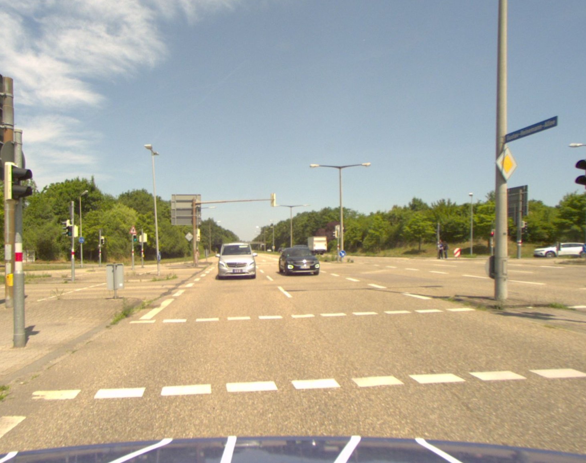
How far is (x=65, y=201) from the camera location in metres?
45.5

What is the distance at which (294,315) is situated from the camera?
885cm

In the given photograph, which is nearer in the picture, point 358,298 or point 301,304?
point 301,304

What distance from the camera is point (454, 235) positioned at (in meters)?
60.9

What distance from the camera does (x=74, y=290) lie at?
1407 centimetres

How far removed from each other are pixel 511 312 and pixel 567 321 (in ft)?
3.09

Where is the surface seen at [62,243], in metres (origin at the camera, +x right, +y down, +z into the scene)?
(-28.15, 1.35, 40.32)

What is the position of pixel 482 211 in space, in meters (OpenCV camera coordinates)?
(24.60, -2.49, 54.51)

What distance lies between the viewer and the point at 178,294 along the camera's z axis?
41.8 feet

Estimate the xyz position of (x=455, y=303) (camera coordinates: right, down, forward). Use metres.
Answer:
(4.00, 1.86, 10.07)

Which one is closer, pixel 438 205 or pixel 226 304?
pixel 226 304

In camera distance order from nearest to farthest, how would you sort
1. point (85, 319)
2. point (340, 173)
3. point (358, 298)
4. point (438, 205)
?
point (85, 319) → point (358, 298) → point (340, 173) → point (438, 205)

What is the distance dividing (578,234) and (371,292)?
50.9m

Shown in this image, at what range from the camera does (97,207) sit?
50.2m

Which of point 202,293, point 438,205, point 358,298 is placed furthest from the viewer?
point 438,205

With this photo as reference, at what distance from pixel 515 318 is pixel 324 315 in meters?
3.93

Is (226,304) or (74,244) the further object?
(74,244)

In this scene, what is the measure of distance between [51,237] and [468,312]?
4164 centimetres

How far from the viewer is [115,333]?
6851 mm

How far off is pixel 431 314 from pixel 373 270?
14.3 m

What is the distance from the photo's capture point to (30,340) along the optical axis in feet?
20.2

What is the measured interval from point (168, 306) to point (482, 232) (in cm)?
5157

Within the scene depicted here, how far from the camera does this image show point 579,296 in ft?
38.8
